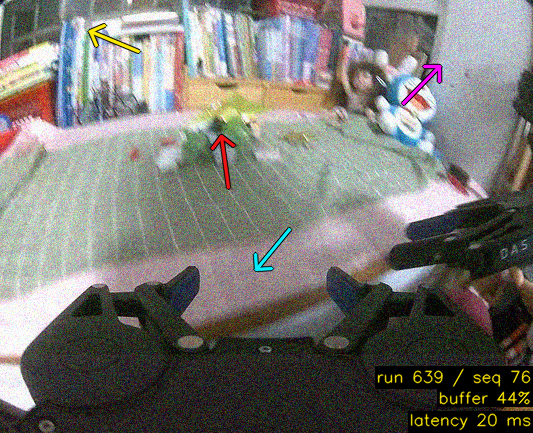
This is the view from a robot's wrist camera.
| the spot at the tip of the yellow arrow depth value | 15 inches |
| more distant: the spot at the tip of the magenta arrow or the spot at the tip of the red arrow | The spot at the tip of the magenta arrow |
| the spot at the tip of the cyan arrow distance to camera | 9 inches |
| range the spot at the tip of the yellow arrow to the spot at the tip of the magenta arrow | 41 inches |
